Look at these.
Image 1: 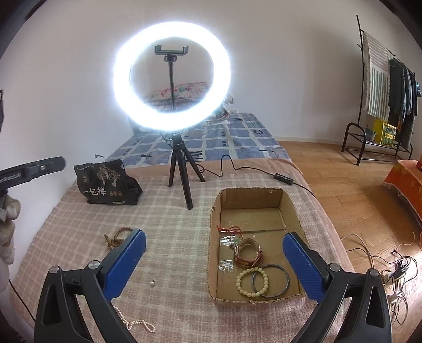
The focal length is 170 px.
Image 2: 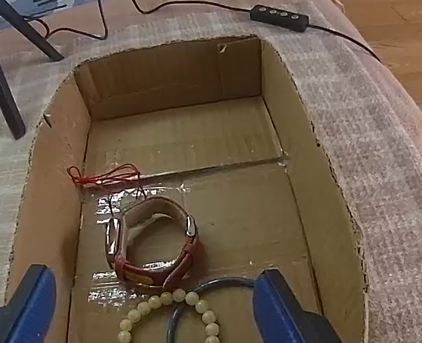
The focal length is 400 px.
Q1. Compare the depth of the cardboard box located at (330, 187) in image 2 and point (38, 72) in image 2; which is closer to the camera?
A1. The cardboard box located at (330, 187) in image 2, it seems.

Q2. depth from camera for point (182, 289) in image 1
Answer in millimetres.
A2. I'd estimate 243mm.

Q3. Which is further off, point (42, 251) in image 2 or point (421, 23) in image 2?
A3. The more distant is point (421, 23) in image 2.

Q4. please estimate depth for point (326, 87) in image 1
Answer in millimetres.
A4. 1317mm, roughly.

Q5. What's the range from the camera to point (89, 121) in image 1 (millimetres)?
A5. 693mm from the camera.

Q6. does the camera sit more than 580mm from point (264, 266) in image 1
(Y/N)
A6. N

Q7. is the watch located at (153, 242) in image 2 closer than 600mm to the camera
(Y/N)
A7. Y

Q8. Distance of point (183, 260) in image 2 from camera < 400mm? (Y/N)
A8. Y

